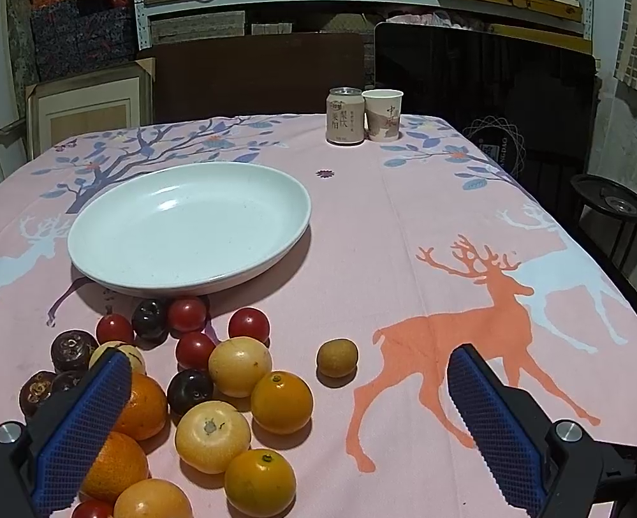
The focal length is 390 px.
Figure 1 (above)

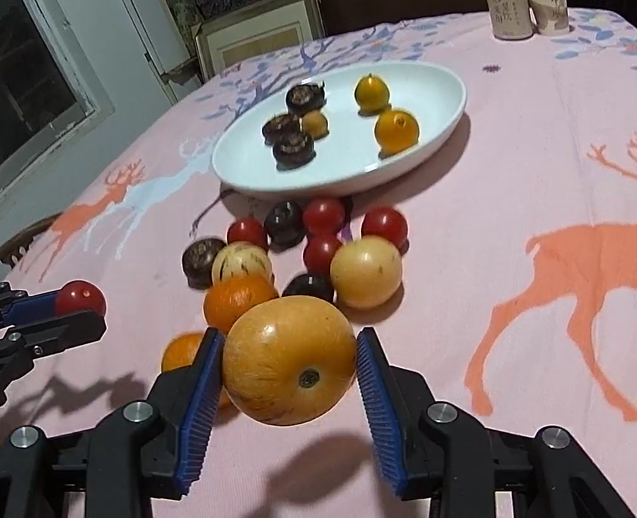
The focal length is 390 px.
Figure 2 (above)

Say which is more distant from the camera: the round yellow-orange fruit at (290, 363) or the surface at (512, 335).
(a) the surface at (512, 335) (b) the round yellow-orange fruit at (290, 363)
(a) the surface at (512, 335)
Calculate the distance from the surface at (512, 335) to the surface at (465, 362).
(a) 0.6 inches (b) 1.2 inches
(b) 1.2 inches
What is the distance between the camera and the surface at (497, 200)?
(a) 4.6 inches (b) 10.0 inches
(b) 10.0 inches
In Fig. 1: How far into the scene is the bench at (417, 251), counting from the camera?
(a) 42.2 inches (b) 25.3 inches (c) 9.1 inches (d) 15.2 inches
(d) 15.2 inches
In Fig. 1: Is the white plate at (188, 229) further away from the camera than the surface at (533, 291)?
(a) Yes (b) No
(a) Yes
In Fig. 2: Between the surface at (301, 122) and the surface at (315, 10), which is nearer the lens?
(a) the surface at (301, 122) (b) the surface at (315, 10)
(a) the surface at (301, 122)
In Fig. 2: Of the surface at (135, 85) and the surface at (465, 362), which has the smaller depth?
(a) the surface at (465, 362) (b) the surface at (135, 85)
(a) the surface at (465, 362)
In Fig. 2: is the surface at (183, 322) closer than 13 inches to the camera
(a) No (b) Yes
(b) Yes
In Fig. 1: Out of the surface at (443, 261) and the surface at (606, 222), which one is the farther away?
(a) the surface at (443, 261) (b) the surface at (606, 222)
(b) the surface at (606, 222)
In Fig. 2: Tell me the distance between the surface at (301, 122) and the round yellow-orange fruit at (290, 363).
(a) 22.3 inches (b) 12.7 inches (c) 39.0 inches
(b) 12.7 inches
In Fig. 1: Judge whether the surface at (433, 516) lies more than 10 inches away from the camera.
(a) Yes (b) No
(b) No
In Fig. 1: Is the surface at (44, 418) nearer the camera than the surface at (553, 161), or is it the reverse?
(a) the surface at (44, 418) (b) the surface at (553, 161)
(a) the surface at (44, 418)
